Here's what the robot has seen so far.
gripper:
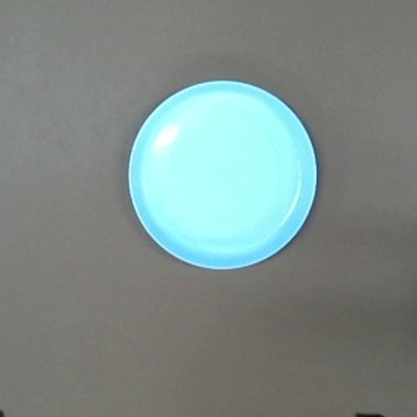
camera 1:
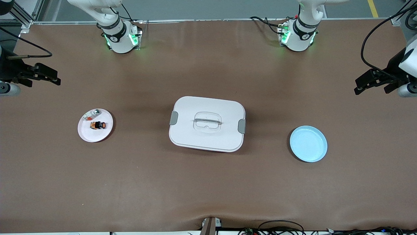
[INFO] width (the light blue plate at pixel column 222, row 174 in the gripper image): 187 mm.
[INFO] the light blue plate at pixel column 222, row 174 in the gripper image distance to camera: 597 mm.
